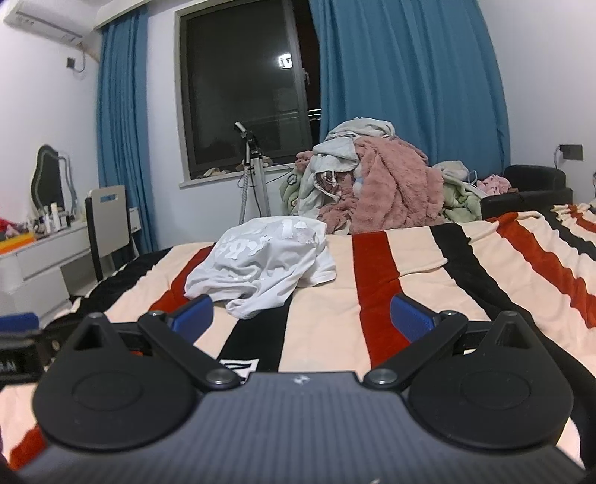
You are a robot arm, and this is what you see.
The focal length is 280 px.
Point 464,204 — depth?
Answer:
about 123 centimetres
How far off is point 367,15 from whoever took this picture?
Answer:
about 146 centimetres
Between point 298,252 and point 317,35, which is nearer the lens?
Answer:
point 298,252
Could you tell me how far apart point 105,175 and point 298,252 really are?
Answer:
about 200 centimetres
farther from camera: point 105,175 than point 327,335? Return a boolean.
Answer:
true
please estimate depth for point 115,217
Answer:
about 128 centimetres
